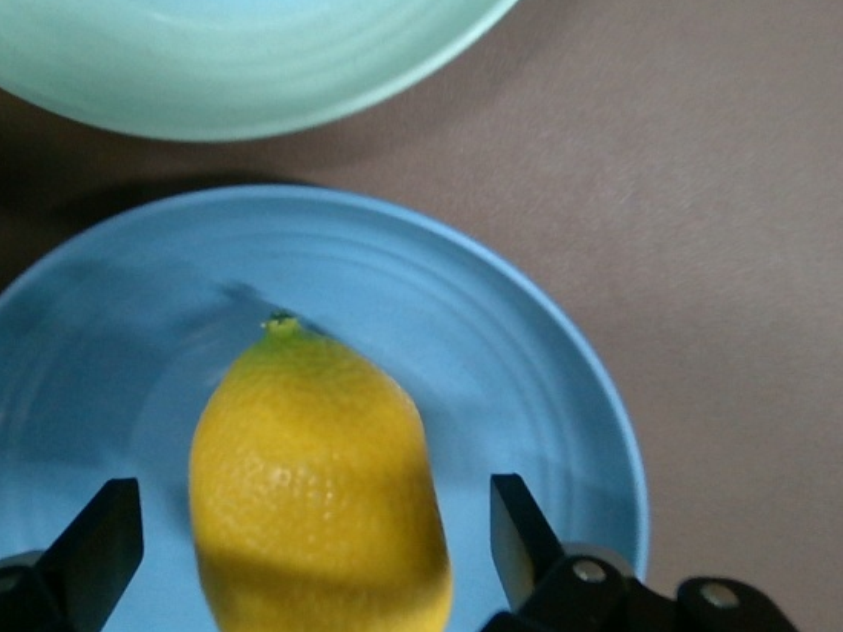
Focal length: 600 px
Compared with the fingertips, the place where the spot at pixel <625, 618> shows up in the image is lower.
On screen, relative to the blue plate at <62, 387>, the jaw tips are lower.
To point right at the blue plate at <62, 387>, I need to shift 6.9cm to the left and 2.8cm up.
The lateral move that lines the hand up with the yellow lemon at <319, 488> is 0.3cm to the right.
